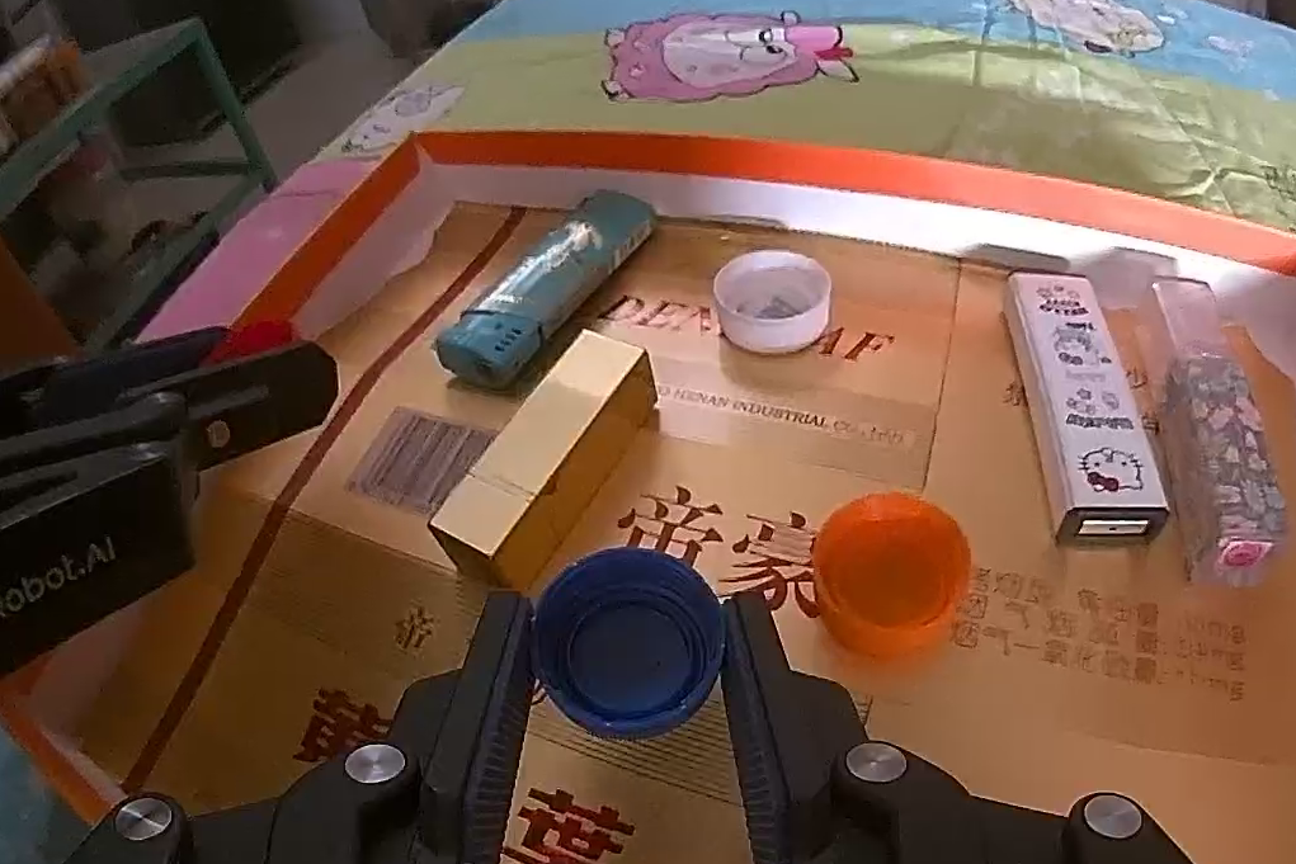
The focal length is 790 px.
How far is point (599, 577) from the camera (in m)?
0.123
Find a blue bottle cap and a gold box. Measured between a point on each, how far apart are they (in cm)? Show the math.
Blue bottle cap: pixel (626, 656), depth: about 12.1 cm
Gold box: pixel (547, 451), depth: about 16.3 cm
Difference in the image plane: about 3.5 cm
Depth difference = 16.3 - 12.1 = 4.2 cm
Total distance = sqrt(difference in the image plane^2 + depth difference^2) = sqrt(3.5^2 + 4.2^2) = 5.5 cm
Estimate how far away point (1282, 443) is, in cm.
14.6
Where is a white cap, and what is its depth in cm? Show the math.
Position in the image: (772, 301)
Opposite edges: (714, 303), (832, 303)
Apparent size = 832 - 714 = 118 px
True size: about 3.0 cm
Depth = focal length * true size / apparent size = 790 * 3.0 / 118 = 20.1 cm
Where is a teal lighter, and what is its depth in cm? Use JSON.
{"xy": [543, 288], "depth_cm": 21.2}
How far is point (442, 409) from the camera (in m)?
0.200
